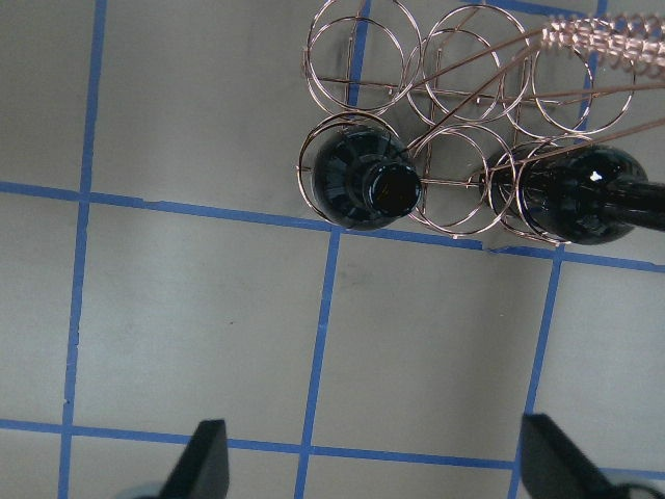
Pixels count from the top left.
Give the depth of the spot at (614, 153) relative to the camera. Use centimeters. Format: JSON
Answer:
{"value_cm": 32.9}
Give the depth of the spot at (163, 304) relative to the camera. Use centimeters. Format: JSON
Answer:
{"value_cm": 47.9}
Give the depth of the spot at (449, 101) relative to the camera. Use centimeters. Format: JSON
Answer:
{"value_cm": 47.7}
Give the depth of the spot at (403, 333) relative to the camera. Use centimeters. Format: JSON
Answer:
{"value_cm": 50.2}
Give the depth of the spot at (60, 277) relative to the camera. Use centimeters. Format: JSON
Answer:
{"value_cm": 46.7}
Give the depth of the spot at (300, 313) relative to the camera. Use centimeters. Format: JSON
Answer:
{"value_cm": 49.1}
